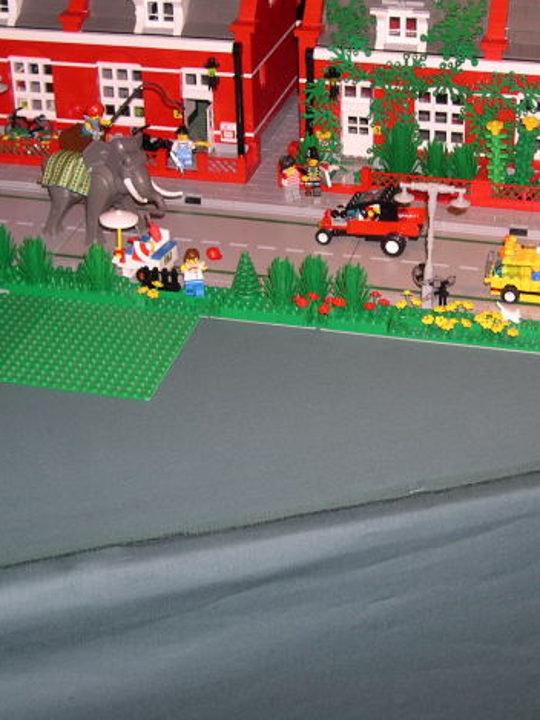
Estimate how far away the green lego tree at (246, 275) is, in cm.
109.6
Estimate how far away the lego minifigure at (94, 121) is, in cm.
116.3
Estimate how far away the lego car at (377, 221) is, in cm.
118.7
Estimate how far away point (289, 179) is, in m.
1.259
